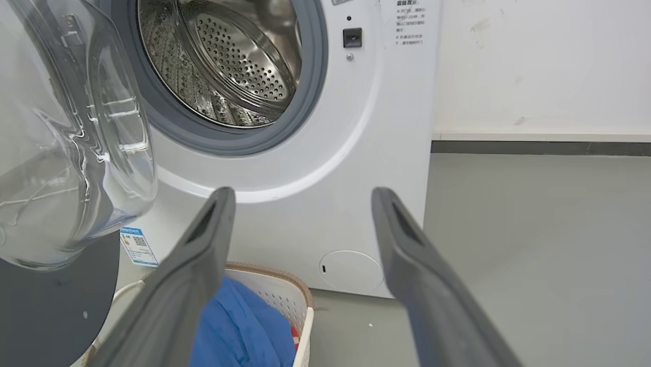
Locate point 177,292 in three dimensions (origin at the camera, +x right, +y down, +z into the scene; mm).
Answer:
(-32, 24, 73)

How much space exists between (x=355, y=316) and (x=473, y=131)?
0.69m

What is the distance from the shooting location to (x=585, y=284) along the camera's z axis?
68.5 centimetres

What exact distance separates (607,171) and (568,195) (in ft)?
0.58

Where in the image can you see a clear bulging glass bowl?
(11, 111)

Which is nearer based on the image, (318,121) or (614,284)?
(318,121)

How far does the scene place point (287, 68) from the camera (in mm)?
834

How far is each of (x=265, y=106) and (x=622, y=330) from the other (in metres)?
0.85

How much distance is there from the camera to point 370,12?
396 millimetres

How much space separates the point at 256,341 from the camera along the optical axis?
49.8cm

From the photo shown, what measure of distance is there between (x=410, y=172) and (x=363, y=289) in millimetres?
268

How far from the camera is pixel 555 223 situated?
82.6cm

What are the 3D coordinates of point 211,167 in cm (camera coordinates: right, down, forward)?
(-19.3, -2.8, 57.0)

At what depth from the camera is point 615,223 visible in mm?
810

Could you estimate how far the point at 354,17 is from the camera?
1.327 feet

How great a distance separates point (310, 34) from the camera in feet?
1.38

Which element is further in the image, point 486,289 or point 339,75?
point 486,289

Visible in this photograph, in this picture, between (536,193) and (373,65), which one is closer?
(373,65)
